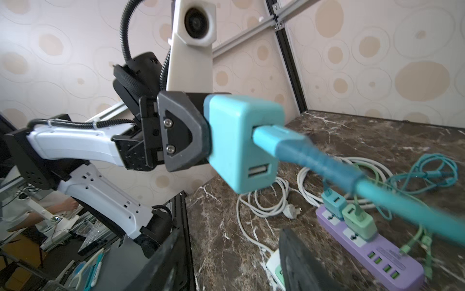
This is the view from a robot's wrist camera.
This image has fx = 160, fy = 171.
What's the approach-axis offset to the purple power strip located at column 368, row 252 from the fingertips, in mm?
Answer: I'd say 98 mm.
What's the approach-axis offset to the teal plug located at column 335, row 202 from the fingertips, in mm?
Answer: I'd say 165 mm.
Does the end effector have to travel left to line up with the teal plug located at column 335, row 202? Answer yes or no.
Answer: No.
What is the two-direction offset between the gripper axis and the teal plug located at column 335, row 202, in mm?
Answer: Shift 197 mm right and 144 mm down.
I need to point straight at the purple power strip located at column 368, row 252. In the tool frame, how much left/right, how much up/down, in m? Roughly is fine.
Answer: You'd move 0.22 m right and 0.18 m down.
